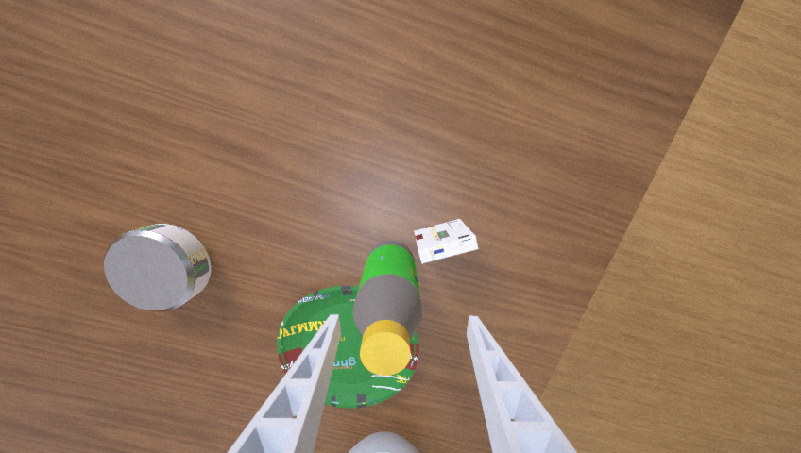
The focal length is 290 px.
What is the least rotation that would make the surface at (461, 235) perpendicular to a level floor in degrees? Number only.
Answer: 1
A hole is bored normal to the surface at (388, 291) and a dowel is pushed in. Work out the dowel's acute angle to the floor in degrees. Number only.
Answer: 24
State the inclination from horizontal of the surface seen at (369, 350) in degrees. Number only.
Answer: 0
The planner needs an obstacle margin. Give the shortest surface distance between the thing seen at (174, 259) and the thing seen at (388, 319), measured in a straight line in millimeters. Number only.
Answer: 164
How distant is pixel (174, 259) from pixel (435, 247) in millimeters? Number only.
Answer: 245
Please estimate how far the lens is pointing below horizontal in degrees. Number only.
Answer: 76
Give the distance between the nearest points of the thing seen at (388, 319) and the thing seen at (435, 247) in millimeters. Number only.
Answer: 12
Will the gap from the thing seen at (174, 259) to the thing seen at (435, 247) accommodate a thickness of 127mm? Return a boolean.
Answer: True
